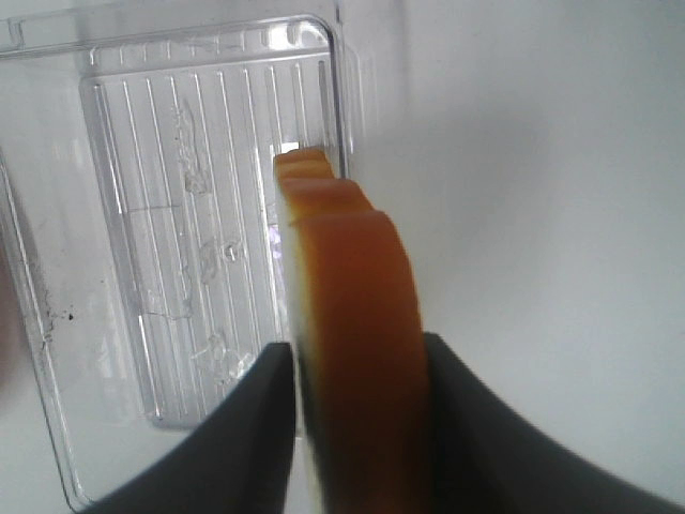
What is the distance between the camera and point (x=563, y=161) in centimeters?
Close to 20.1 cm.
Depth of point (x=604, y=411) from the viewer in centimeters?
22.4 cm from the camera.
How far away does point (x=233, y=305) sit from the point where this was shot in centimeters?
24.6 cm.
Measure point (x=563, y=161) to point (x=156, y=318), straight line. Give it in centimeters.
That's roughly 19.2 cm.
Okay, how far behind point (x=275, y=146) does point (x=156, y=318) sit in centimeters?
I'd say 3.4 cm.
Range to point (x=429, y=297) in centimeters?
It's roughly 22.6 cm from the lens.
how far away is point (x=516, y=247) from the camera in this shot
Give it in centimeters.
About 21.3 cm from the camera.
